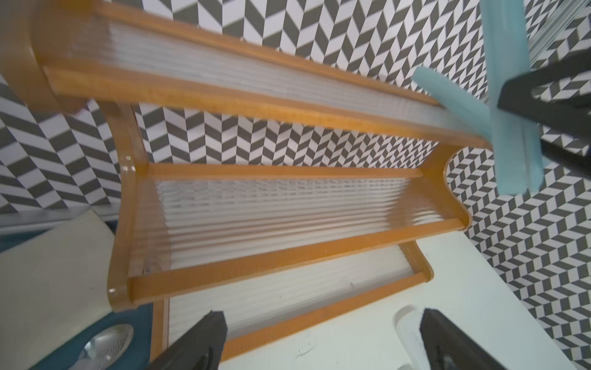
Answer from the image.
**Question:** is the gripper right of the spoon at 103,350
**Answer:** Yep.

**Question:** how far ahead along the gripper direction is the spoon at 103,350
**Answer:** About 7 cm.

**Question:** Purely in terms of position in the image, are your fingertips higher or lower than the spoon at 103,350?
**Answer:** Higher.

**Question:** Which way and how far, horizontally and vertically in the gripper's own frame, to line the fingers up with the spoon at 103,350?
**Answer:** Left 23 cm, down 16 cm.

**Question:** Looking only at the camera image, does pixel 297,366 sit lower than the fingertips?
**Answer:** Yep.

